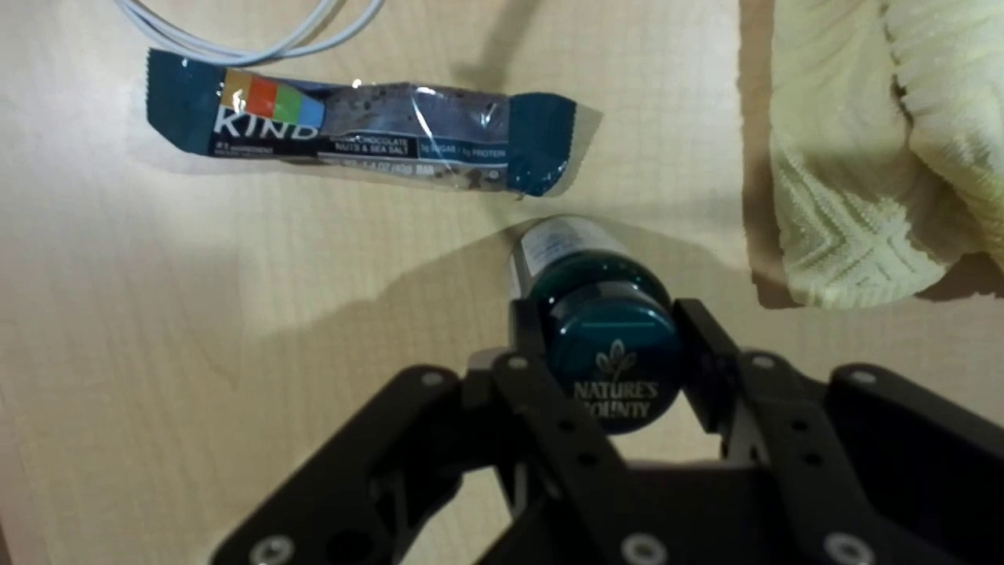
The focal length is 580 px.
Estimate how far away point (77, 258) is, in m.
0.25
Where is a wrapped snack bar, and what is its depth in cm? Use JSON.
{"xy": [361, 130], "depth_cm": 22.2}
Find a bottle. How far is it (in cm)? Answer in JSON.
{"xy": [600, 271], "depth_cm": 17.3}
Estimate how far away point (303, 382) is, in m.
0.27
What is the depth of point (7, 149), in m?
0.24
